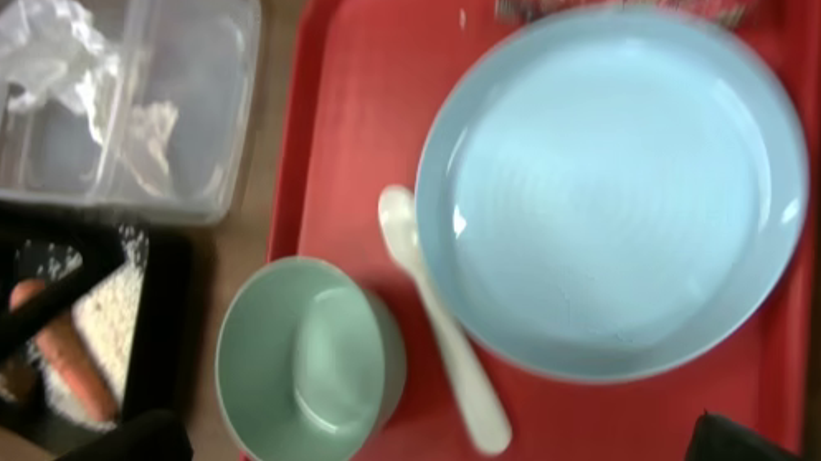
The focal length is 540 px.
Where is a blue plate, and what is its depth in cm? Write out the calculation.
Position in the image: (612, 185)
Edge pixels: (417, 194), (806, 194)
Size in pixels = 806 - 417 = 389 px
Actual size ≈ 18.4 cm
Depth = focal length * actual size / size in pixels = 540 * 18.4 / 389 = 25.5 cm
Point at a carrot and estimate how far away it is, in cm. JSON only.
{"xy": [61, 344], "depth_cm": 42.9}
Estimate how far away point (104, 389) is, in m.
0.42
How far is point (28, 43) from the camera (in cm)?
43.4
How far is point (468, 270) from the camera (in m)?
0.30
